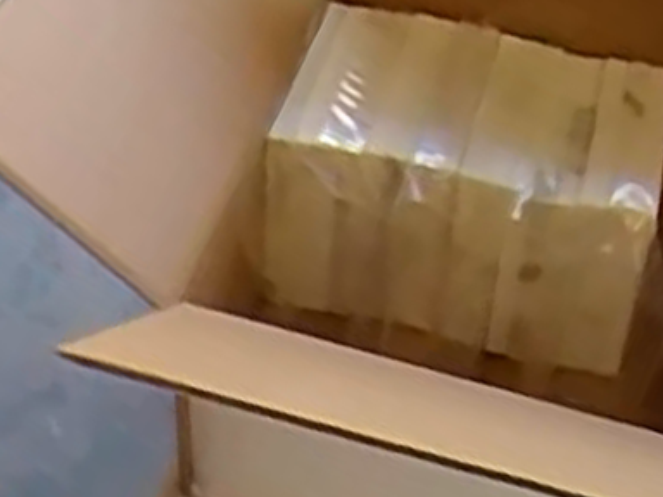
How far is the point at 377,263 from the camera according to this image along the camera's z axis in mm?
545

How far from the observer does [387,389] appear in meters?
0.45

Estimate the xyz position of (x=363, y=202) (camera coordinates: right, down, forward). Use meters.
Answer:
(0.013, -0.019, 0.527)

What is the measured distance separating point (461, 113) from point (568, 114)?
47mm

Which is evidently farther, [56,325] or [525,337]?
[56,325]

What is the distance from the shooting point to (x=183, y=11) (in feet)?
1.76

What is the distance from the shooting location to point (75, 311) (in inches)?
60.08

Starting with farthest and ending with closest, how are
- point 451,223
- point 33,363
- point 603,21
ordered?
1. point 33,363
2. point 603,21
3. point 451,223

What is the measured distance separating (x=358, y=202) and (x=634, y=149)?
12.6 cm

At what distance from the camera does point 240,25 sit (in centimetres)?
54.8

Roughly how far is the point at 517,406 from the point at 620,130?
6.78 inches

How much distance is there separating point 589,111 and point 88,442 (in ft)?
3.42

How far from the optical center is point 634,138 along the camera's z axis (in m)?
0.55

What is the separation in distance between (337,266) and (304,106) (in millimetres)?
74

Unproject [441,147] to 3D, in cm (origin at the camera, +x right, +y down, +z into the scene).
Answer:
(4.6, -4.2, 53.8)

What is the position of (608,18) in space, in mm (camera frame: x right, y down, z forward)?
(126, -105, 580)

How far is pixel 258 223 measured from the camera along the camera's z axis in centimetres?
54.9

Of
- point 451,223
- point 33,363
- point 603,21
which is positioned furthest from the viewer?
point 33,363

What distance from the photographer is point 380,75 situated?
0.57m

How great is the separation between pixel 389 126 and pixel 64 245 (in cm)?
104.7

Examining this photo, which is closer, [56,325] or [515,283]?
[515,283]

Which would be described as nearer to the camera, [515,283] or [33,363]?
[515,283]

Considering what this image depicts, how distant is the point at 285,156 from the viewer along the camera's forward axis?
1.752 feet
